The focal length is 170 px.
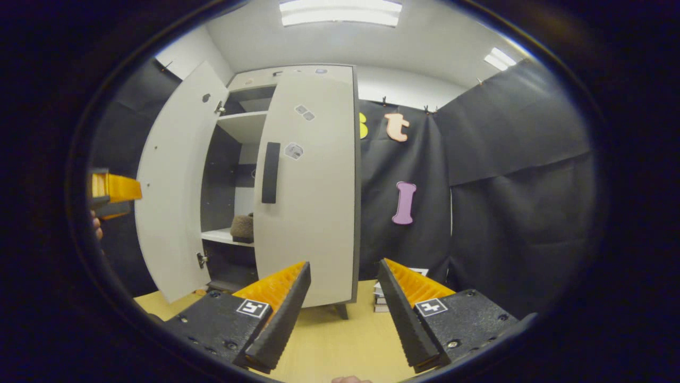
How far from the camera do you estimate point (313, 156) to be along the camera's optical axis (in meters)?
0.430

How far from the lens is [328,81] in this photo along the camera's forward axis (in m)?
0.471

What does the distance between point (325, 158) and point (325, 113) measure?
16.4cm

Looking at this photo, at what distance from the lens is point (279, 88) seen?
0.420 meters

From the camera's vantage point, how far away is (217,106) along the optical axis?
0.398 meters

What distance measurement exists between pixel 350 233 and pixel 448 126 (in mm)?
1139

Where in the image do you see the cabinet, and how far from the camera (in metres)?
[242, 124], 0.504 metres

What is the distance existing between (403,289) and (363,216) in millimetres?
929

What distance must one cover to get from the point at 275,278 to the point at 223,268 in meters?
0.608

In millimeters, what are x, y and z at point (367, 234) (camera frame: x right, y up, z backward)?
(162, -270, -1015)

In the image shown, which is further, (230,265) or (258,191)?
(230,265)

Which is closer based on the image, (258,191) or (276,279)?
(276,279)

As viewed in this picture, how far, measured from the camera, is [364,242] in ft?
3.321

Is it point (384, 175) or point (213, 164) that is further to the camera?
point (384, 175)

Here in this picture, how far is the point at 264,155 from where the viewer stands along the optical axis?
384mm

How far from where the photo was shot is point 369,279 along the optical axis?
992mm

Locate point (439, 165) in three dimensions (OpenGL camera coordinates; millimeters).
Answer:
(675, 237, -1010)

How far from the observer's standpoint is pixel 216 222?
0.504 meters
